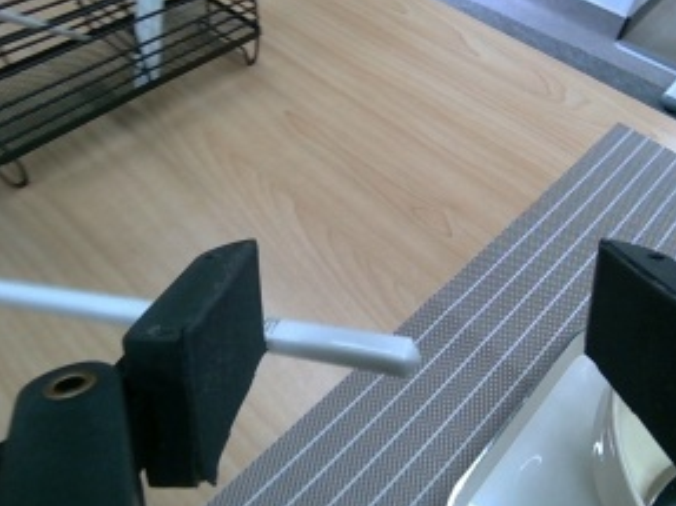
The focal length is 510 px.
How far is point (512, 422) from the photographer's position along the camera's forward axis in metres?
0.228

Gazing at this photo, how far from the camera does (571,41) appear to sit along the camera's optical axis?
1.517m

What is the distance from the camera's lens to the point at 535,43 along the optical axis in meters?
1.508

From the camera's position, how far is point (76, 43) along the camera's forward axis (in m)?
0.414

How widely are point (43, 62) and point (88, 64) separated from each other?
29 mm

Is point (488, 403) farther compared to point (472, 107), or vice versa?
point (472, 107)

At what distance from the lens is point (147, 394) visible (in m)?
0.069

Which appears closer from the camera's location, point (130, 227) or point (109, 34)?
point (130, 227)

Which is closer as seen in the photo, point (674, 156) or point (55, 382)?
point (55, 382)

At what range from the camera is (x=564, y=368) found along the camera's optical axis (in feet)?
0.824

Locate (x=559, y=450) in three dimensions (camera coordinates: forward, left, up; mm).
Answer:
(231, -103, -92)

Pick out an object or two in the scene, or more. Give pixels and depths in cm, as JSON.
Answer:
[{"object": "white dish", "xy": [542, 467], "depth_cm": 22.8}, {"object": "striped mat", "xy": [542, 316], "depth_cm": 27.5}]

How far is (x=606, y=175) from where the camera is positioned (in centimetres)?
33.7

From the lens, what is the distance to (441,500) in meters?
0.224

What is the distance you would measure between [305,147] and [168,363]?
299 mm

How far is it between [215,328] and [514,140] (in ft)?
1.080

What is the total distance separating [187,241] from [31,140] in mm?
120

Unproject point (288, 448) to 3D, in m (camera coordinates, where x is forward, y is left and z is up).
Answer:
(0.239, 0.022, -0.090)
